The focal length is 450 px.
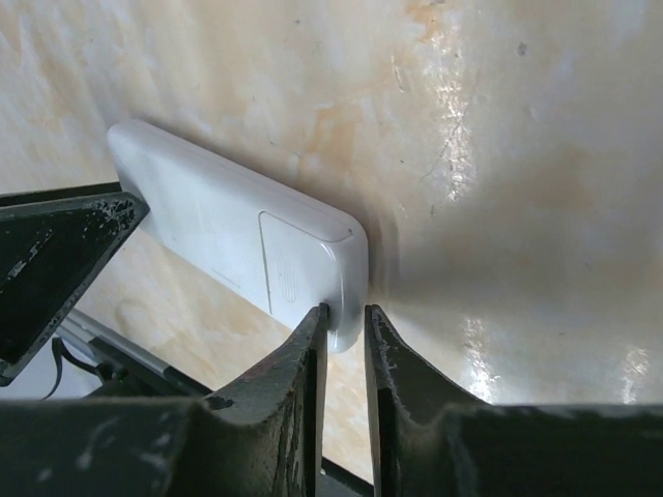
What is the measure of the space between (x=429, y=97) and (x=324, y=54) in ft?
0.110

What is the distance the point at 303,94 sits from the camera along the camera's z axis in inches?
5.26

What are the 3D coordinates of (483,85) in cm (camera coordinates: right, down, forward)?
(3.4, -3.6, 9.7)

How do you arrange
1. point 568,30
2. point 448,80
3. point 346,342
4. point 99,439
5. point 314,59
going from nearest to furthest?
point 99,439 < point 568,30 < point 448,80 < point 314,59 < point 346,342

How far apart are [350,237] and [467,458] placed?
3.99 inches

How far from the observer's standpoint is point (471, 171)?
0.108m

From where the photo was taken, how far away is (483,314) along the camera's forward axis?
0.414 ft

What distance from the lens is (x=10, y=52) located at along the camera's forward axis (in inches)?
10.51

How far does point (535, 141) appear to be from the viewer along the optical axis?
95 mm

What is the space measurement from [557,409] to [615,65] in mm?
74

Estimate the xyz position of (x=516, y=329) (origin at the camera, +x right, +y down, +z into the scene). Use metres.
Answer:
(0.051, 0.023, 0.121)

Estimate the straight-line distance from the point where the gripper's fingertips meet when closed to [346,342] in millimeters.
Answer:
11

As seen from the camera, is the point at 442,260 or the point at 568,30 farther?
the point at 442,260

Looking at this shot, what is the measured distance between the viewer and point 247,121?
0.156 m

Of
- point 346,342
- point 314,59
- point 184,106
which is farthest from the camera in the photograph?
point 184,106

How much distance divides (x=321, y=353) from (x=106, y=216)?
0.126 metres

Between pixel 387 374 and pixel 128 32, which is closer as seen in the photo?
pixel 387 374

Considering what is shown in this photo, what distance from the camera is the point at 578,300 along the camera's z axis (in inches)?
4.12

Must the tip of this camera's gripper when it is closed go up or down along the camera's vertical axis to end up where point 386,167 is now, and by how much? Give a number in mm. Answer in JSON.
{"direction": "up", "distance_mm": 44}

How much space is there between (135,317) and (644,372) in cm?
34.2

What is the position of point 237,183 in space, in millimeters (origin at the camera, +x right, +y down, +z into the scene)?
(-32, -22, 154)

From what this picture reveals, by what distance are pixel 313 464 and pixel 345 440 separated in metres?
0.131

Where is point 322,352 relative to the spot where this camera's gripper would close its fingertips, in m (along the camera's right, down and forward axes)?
(-0.007, 0.006, -0.028)

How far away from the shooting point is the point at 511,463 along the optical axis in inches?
1.22

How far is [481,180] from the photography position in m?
0.108

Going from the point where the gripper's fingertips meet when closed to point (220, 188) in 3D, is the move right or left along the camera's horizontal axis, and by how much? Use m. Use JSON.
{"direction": "left", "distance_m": 0.043}
